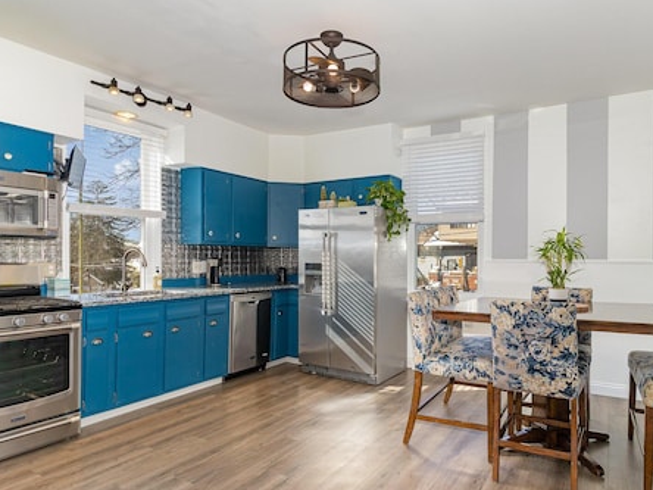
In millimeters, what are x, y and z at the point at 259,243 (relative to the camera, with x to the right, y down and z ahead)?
(-756, -10, 5575)

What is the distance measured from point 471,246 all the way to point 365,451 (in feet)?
9.07

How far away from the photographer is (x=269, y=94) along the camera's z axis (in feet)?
14.7

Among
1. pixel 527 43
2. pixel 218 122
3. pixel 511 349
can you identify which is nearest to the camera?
pixel 511 349

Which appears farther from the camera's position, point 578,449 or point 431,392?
point 431,392

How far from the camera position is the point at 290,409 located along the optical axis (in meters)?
3.88

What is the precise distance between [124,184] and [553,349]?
151 inches

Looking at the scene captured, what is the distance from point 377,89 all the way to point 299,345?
3.13 metres

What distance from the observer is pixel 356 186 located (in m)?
5.45

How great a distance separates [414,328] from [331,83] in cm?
159

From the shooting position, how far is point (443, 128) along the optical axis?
17.3 feet

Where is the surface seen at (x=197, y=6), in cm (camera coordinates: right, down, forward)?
(-75, -139, 296)

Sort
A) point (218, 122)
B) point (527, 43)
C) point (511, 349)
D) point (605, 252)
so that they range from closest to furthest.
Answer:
point (511, 349)
point (527, 43)
point (605, 252)
point (218, 122)

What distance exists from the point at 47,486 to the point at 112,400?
41.4 inches

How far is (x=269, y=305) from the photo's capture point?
5.22m

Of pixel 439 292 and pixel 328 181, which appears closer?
pixel 439 292

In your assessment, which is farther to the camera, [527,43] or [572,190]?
[572,190]

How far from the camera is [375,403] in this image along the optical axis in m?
4.04

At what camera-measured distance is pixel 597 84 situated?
13.4 ft

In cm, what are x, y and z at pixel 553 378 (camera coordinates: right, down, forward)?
(120, 71, 249)

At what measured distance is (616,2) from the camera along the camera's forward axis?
280 cm

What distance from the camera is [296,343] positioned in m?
5.50

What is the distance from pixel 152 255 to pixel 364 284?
2.07 m
